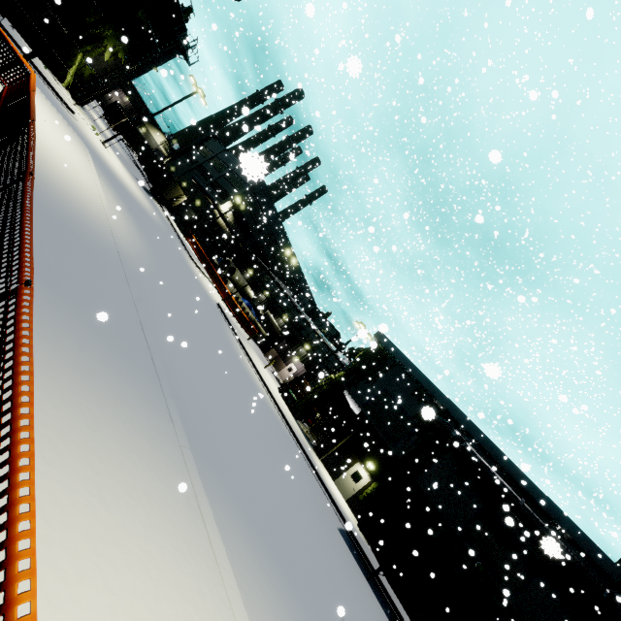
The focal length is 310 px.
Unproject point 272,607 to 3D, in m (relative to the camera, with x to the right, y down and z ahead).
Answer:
(-0.73, 5.69, 5.94)

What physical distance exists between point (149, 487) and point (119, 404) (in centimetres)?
146

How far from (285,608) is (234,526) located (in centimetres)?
191

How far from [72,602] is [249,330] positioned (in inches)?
1411

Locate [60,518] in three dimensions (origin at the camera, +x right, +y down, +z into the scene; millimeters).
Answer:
(-2449, 2040, 3043)

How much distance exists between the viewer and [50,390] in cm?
396

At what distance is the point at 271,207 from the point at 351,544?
4771cm

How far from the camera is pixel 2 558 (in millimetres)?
2447

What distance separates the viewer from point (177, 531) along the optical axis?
4.46m

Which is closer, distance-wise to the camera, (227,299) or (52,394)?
(52,394)

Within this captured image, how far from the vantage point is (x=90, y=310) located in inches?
246

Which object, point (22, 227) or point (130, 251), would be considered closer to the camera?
point (22, 227)

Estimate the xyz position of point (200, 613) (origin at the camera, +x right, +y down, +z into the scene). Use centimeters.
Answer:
(-138, 380, 389)

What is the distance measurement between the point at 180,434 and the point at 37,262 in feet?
13.6

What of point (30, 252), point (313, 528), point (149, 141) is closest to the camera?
point (30, 252)

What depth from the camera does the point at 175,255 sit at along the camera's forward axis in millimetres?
25328

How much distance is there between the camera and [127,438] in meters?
4.76

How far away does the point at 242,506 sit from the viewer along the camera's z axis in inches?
295

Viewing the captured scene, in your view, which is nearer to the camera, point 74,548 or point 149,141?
point 74,548

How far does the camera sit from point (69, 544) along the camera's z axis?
9.75 feet

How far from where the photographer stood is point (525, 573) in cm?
1827

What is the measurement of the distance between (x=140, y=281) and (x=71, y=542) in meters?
10.2

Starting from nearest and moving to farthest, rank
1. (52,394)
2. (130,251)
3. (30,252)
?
(30,252)
(52,394)
(130,251)
